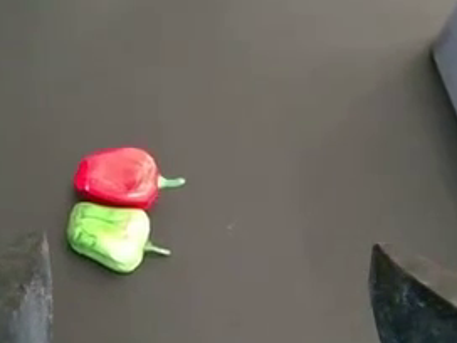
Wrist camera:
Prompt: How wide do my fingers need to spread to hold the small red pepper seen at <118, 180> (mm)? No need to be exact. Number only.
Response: 27

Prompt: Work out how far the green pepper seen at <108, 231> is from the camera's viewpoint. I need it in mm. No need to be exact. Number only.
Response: 242

